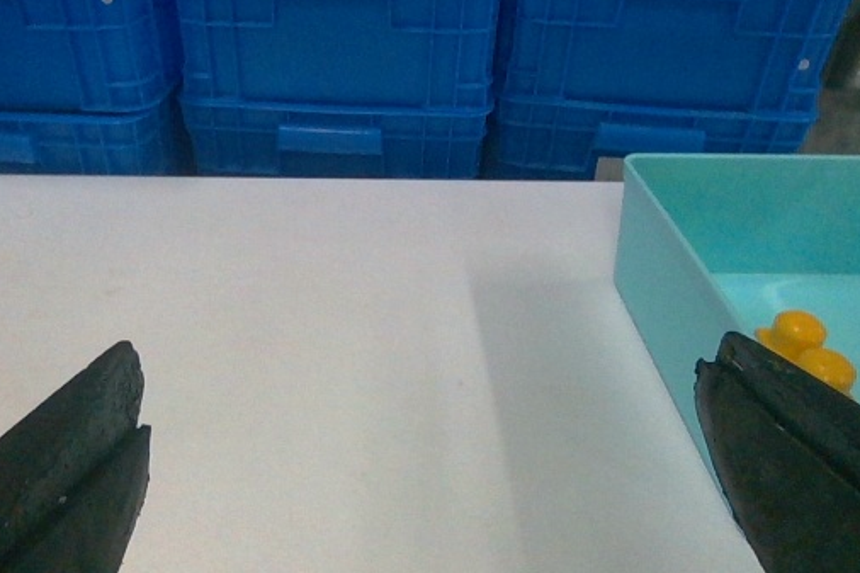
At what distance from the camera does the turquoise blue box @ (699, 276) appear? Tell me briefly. Estimated at 367mm.
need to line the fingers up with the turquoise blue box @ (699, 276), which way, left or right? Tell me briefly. Looks like right.
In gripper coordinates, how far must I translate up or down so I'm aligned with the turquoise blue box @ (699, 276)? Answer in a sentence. Go 153mm down.
